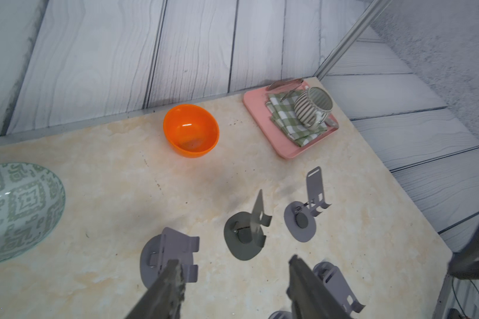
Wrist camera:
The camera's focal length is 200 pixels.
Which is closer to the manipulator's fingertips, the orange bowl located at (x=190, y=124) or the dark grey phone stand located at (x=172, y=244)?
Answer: dark grey phone stand
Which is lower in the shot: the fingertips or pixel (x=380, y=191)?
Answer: the fingertips
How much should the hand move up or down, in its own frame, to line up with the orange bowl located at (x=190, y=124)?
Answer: 0.052 m down
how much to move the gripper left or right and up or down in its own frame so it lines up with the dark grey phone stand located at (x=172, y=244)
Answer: 0.076 m to the left; 0.126 m down
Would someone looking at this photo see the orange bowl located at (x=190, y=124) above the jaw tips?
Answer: yes
